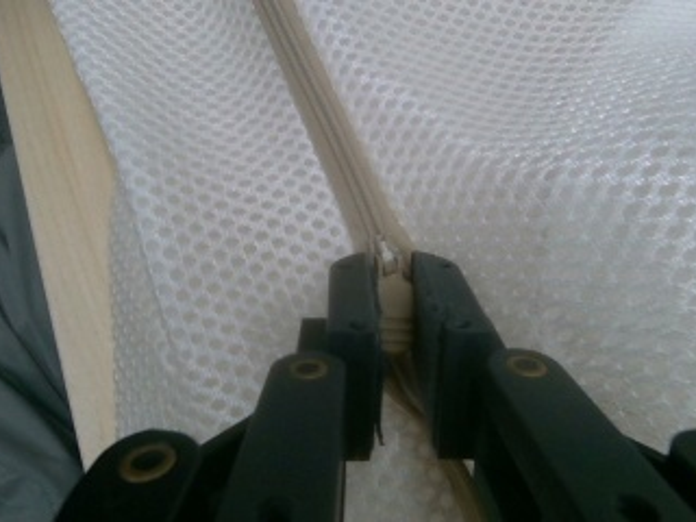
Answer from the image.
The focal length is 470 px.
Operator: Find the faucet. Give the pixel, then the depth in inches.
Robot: No faucet in this image
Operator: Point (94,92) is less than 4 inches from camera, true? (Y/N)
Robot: N
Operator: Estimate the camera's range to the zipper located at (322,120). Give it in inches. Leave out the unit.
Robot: 4.7
